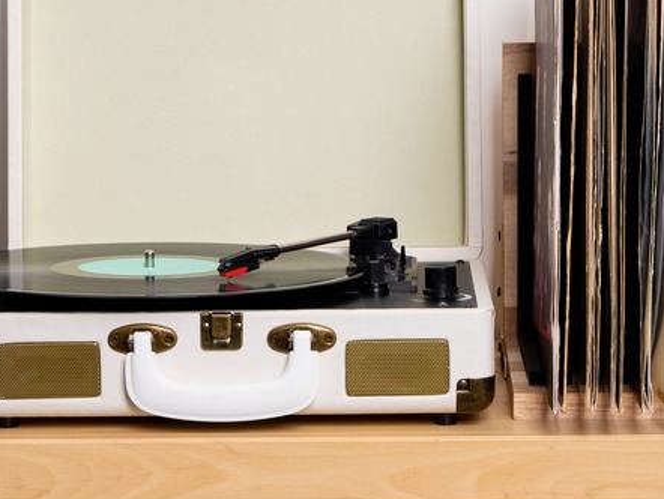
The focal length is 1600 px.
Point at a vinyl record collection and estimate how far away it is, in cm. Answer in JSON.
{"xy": [643, 160], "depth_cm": 99.5}
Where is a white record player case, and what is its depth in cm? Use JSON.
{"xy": [238, 160], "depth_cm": 124.5}
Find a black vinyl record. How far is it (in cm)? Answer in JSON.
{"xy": [138, 272], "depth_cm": 110.1}
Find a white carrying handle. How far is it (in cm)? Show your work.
Pixel: (221, 396)
Endpoints: (126, 388), (316, 387)
Size in pixels = √((316 − 126)² + (388 − 387)²) = 190 px
Physical size ≈ 11.9 cm
Depth = focal length × physical size ÷ size in pixels = 1600 × 11.9 ÷ 190 = 100.2 cm
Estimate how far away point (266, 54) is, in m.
1.24
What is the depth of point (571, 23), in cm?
99.9
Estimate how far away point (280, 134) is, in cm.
124.5
